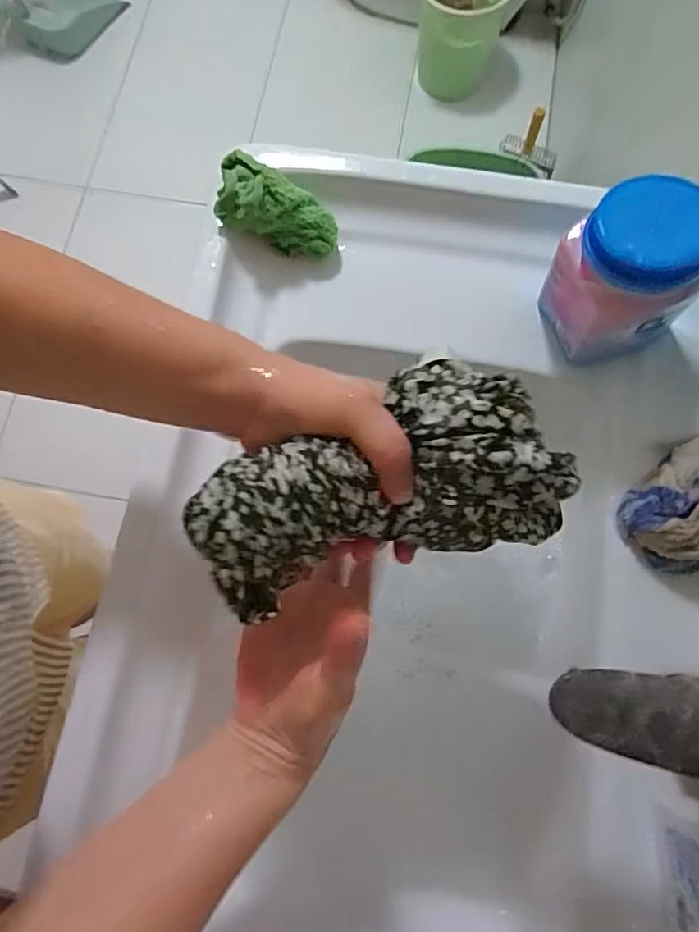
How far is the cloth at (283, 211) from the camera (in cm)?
46.0
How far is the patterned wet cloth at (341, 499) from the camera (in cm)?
29.5
